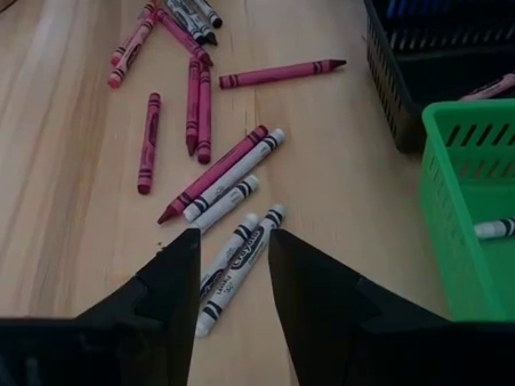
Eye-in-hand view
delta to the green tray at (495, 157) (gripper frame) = Right: 13.8 cm, then up: 0.4 cm, then forward: 8.4 cm
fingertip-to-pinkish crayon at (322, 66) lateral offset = Right: 7.4 cm
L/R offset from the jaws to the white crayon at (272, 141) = Right: 3.2 cm
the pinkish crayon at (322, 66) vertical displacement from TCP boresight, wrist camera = Up: 4.4 cm
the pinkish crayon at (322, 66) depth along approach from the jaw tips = 18.2 cm
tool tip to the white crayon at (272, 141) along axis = 13.2 cm
